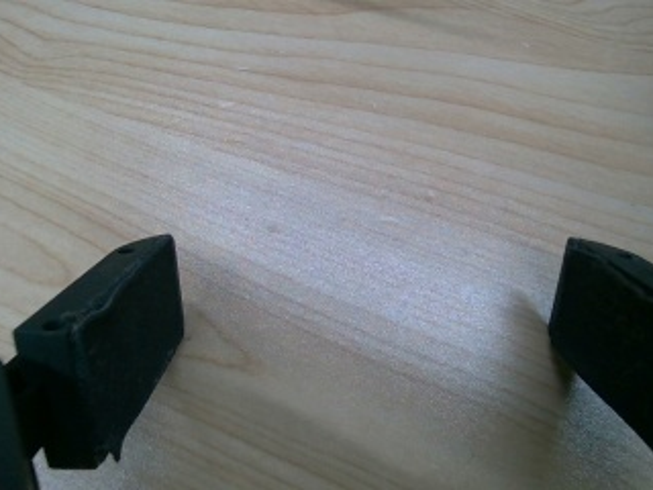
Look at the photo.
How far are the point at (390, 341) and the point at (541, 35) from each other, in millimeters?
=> The straight-line distance between the point at (390, 341) and the point at (541, 35) is 114 mm.
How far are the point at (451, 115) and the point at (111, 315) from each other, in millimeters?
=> The straight-line distance between the point at (451, 115) and the point at (111, 315) is 104 mm.
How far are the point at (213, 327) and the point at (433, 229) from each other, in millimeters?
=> The straight-line distance between the point at (213, 327) and the point at (433, 229) is 58 mm.
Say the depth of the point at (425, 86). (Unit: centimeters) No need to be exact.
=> Along the camera's viewing axis, the point at (425, 86) is 13 cm out.
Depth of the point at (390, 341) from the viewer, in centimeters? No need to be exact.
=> The point at (390, 341) appears at a camera distance of 10 cm.
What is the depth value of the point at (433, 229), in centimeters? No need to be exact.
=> The distance between the lens and the point at (433, 229) is 11 cm.
